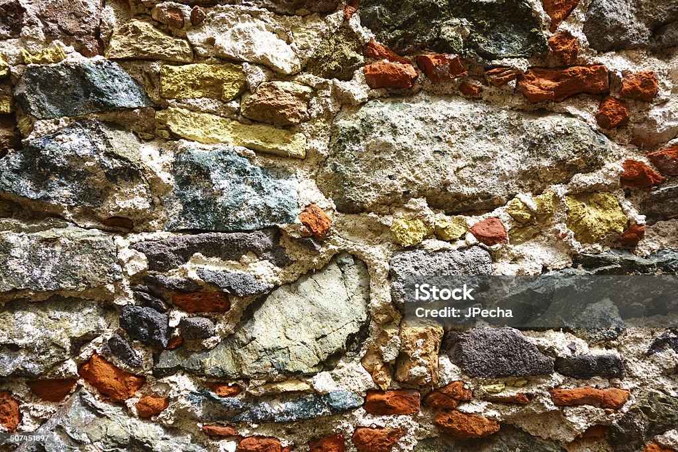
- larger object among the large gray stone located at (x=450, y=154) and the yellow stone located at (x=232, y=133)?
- The large gray stone
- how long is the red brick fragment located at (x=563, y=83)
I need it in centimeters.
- 18.3 centimetres
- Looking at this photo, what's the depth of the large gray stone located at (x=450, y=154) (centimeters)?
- 100.2 centimetres
